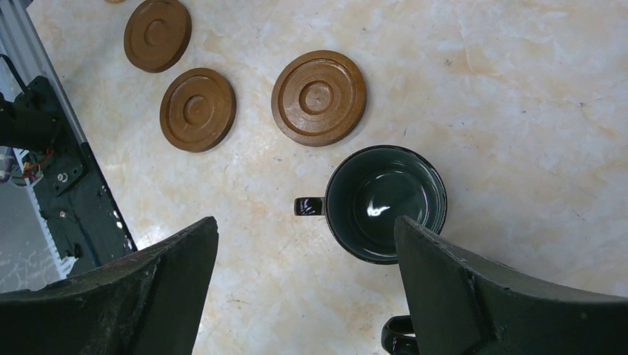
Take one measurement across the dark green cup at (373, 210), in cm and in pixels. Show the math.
Real size ≈ 9.0 cm
Endpoints: (337, 240), (431, 165)
Size in pixels = √((431 − 337)² + (240 − 165)²) = 120 px
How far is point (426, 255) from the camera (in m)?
0.109
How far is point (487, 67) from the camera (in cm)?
31.7
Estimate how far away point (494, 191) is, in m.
0.304
